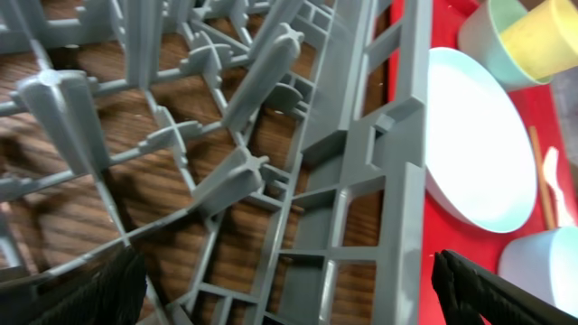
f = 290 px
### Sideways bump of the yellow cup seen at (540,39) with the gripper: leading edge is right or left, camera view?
right

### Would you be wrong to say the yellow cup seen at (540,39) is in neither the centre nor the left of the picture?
no

